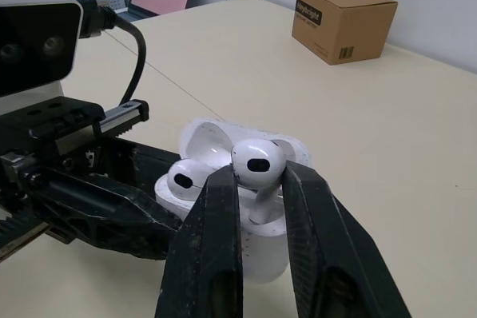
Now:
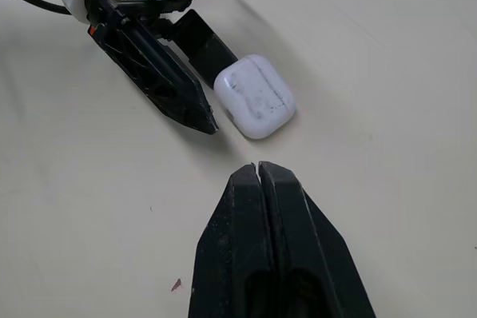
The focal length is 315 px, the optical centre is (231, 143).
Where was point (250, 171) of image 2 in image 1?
on the gripper
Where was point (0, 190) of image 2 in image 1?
out of view
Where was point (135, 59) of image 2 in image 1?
moved
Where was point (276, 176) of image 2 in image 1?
on the gripper
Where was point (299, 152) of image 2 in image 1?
out of view
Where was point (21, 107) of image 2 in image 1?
out of view
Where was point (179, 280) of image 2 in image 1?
out of view
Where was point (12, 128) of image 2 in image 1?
out of view
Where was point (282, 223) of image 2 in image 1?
on the gripper
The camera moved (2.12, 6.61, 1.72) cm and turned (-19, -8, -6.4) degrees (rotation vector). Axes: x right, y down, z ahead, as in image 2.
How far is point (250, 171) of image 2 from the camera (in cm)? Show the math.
Match in image 1: it moves with the camera, so can't triangulate
Estimated depth ≈ 9.1 cm
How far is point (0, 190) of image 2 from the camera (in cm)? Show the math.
Match in image 1: out of view, so can't triangulate
Estimated depth ≈ 19.3 cm
